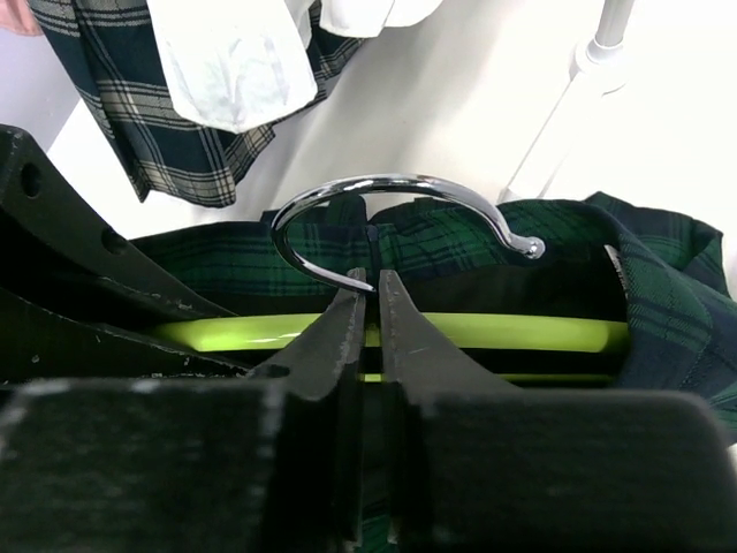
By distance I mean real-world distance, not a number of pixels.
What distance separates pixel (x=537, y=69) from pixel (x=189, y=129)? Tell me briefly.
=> About 0.381 metres apart.
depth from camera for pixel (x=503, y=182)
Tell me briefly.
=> It's roughly 0.467 metres from the lens.
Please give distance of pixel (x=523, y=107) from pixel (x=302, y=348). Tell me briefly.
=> Roughly 0.482 metres in a straight line.
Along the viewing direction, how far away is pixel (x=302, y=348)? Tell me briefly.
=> Pixel (x=302, y=348) sits about 0.080 metres away.
